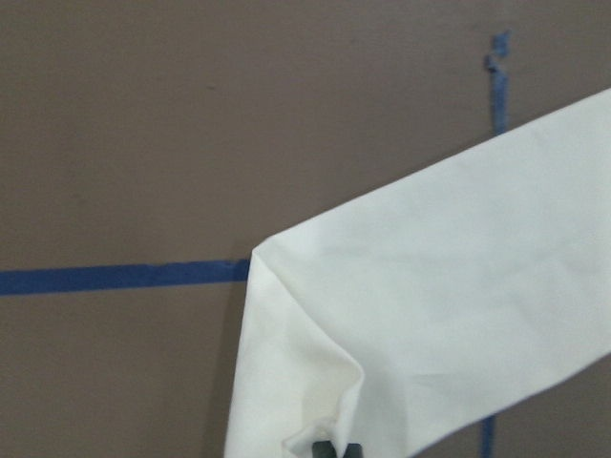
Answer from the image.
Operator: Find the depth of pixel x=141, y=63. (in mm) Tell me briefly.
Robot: It's roughly 184 mm from the lens.
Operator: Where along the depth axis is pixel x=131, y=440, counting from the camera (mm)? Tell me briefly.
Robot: It's 187 mm away.
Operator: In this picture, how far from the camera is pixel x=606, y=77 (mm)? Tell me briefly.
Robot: Close to 237 mm.
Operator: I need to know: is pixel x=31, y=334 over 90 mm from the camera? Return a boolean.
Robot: True
